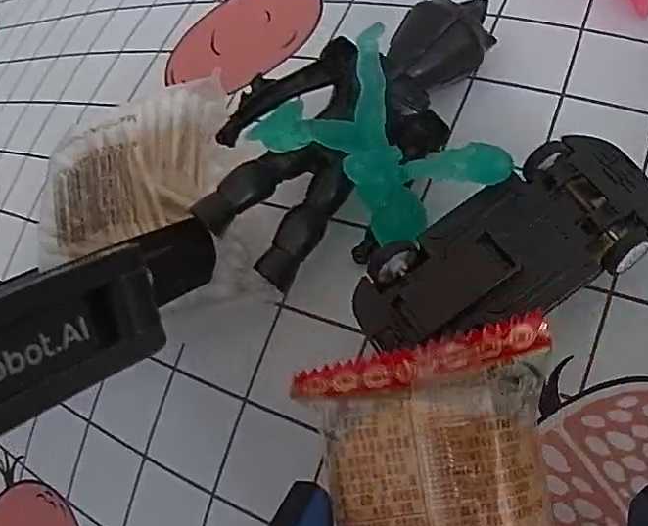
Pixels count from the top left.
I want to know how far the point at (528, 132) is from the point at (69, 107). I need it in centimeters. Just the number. 21.4
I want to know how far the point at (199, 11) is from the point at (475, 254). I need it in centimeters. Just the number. 19.2
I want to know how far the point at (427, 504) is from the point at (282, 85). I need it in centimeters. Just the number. 11.6
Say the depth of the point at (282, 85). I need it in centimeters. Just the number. 16.4
